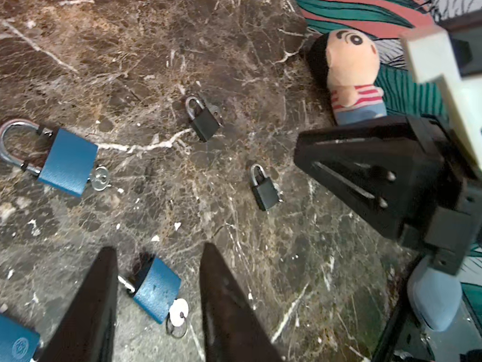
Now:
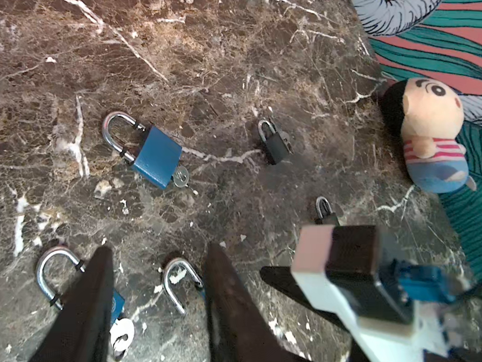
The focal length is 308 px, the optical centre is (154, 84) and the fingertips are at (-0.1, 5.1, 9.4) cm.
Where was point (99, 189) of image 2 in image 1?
out of view
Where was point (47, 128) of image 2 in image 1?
out of view
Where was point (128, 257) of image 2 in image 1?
[44, 284]
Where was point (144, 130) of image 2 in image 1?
[50, 134]
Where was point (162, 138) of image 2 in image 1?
[72, 140]
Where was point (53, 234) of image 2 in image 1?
out of view
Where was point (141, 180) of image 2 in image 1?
[53, 191]
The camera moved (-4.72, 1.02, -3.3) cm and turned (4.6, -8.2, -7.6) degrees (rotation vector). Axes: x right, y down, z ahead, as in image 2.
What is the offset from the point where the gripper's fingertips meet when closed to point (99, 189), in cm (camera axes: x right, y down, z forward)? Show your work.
Match in image 1: out of view, so can't triangulate
Depth ≈ 27.3 cm
Right of the camera ≈ -4.9 cm
Down from the camera ≈ 8.7 cm
Offset = (right, down, depth) − fingertips = (-4.9, 8.7, 27.3) − (-0.1, 5.1, 9.4) = (-4.8, 3.6, 17.9) cm
Would the fingertips close on that exact spot? no
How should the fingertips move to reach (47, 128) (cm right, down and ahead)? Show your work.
Match in image 1: out of view, so can't triangulate
Depth ≈ 27.1 cm
Right of the camera ≈ -9.4 cm
Down from the camera ≈ 3.6 cm
Offset = (right, down, depth) − fingertips = (-9.4, 3.6, 27.1) − (-0.1, 5.1, 9.4) = (-9.3, -1.5, 17.7) cm
Would the fingertips close on that exact spot? no
